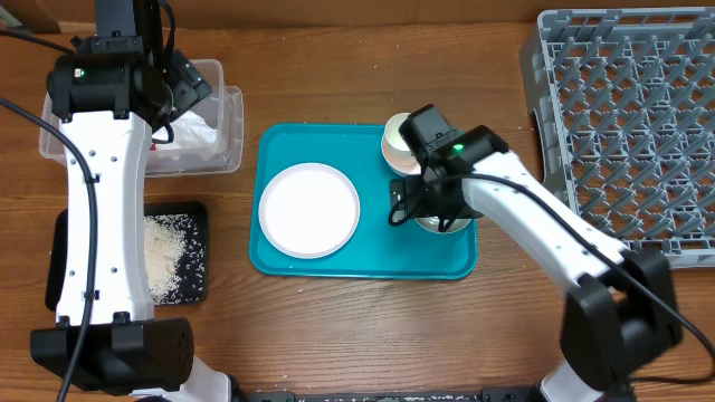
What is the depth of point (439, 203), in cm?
70.0
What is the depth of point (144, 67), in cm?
45.7
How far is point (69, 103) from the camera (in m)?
0.43
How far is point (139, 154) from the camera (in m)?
0.45
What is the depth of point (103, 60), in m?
0.44
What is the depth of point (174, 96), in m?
0.63
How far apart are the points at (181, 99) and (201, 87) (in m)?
0.04
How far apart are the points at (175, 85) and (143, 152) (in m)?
0.19
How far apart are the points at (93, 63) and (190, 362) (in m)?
0.29
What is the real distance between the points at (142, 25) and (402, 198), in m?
0.42
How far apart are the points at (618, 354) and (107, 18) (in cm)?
56.0
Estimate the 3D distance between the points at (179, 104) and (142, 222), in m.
0.22
